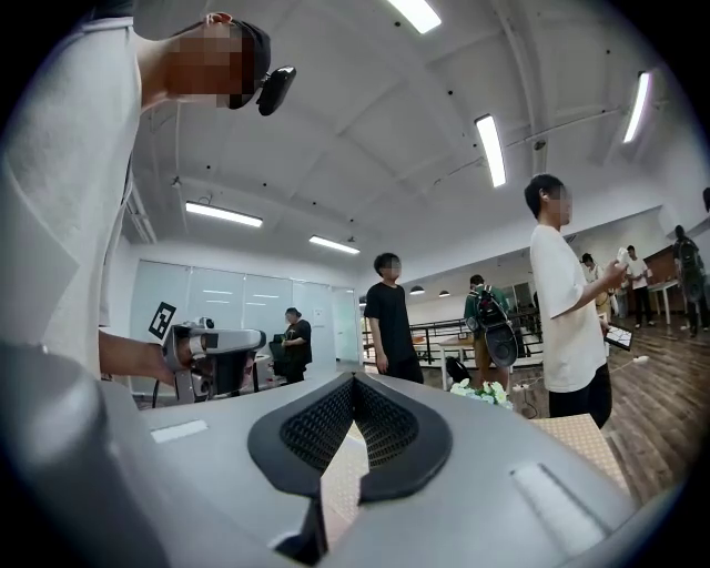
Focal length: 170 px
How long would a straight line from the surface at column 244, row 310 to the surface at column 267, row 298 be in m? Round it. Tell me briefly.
Straight line: 0.5 metres.
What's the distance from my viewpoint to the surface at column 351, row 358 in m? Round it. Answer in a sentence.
The depth is 4.5 metres.
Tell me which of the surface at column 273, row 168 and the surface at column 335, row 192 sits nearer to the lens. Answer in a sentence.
The surface at column 273, row 168 is closer to the camera.
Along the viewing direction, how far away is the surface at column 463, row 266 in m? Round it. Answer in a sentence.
The camera is 3.2 metres from the surface at column 463, row 266.
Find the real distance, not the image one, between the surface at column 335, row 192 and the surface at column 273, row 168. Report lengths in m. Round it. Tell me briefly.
1.2 metres or so.
